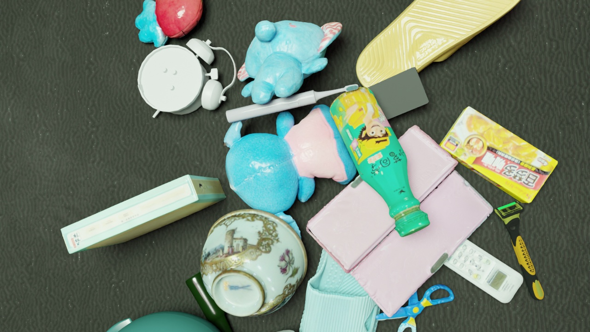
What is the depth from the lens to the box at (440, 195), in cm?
60.8
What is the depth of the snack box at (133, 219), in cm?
62.6
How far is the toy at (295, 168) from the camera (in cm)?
63.6
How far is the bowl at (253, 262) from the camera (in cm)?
59.8
